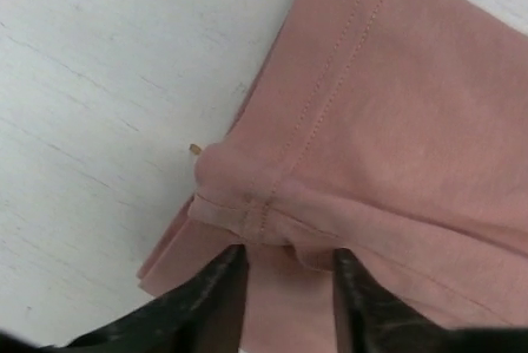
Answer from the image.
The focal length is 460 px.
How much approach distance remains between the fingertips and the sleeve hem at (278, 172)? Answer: 3 cm.
